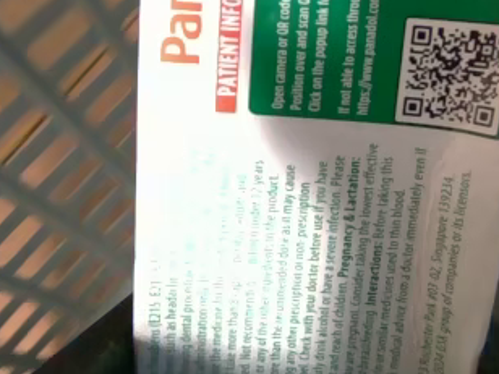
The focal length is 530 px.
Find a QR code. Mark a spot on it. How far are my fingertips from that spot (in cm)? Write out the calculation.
Where the fingertips would meet: pixel (285, 314), depth ≈ 9.5 cm
QR code: pixel (457, 54), depth ≈ 6.3 cm
Forward = object depth - fingertip depth = 6.3 - 9.5 = -3.2 cm
Right of the fingertips ≈ 2.1 cm
Down from the fingertips ≈ -4.2 cm
Total distance = sqrt(forward^2 + right^2 + down^2) = sqrt((-3.2)^2 + 2.1^2 + (-4.2)^2) = 5.7 cm
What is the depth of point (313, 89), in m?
0.065
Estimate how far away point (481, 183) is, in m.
0.065
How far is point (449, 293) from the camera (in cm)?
6.7
